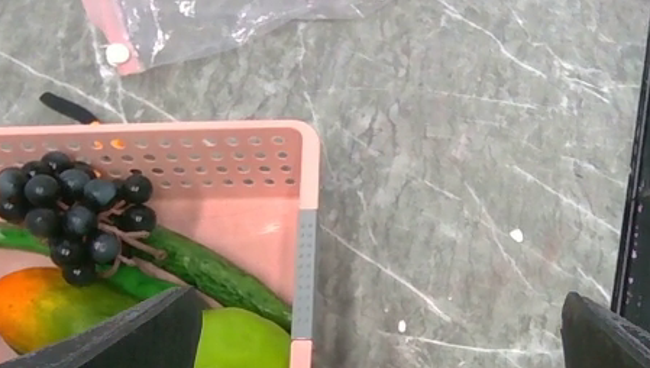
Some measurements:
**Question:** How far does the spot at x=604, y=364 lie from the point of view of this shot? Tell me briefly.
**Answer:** Depth: 10.9 centimetres.

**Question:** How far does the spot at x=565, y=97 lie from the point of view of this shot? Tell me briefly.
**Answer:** Depth: 49.3 centimetres.

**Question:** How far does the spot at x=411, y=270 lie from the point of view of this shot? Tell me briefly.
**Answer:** Depth: 43.3 centimetres.

